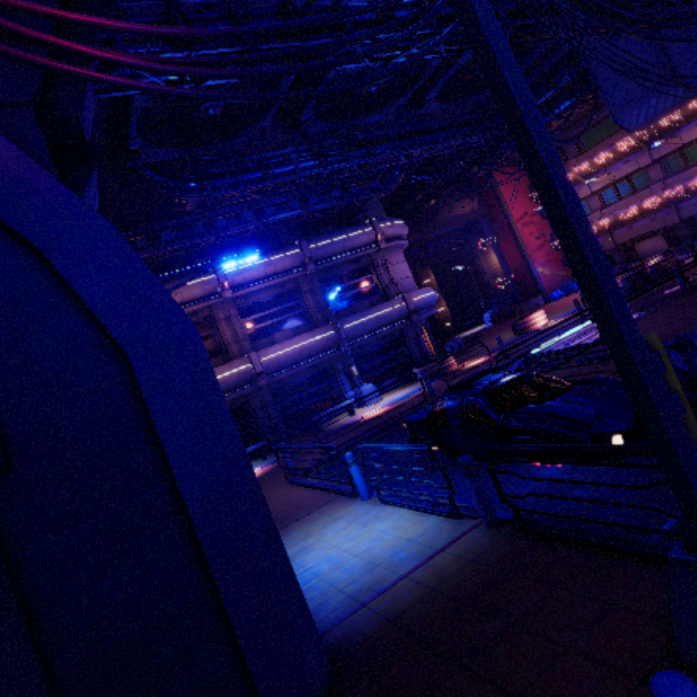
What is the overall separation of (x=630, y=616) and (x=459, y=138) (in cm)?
2208

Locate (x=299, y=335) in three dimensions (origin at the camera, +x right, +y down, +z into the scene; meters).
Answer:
(-2.71, -0.77, 26.68)

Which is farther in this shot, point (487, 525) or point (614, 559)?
point (487, 525)

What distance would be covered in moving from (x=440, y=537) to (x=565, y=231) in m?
5.58

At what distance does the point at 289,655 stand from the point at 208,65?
675 cm

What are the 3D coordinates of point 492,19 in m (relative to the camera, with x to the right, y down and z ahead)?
(1.15, -2.66, 3.99)

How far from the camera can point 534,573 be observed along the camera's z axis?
243 inches

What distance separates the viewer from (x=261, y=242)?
26908mm

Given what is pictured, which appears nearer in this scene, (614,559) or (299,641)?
(299,641)

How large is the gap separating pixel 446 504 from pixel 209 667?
514cm

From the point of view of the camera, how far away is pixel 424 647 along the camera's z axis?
18.5ft

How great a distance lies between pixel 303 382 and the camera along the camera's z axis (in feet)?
87.3

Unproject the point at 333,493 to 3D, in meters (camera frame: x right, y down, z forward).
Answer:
(-0.42, 3.60, 12.80)

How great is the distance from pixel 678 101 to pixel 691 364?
18.1m

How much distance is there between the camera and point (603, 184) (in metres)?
39.9

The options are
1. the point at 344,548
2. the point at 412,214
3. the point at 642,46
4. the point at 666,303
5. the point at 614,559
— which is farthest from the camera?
the point at 412,214

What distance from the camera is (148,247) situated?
68.3 ft

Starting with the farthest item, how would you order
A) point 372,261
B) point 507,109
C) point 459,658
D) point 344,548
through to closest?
point 372,261 → point 344,548 → point 459,658 → point 507,109

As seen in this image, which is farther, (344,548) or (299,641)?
(344,548)

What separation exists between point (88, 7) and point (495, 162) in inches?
1141

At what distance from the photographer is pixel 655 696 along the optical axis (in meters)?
2.77

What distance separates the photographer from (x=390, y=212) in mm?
40633

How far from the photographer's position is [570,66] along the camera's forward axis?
2538 centimetres
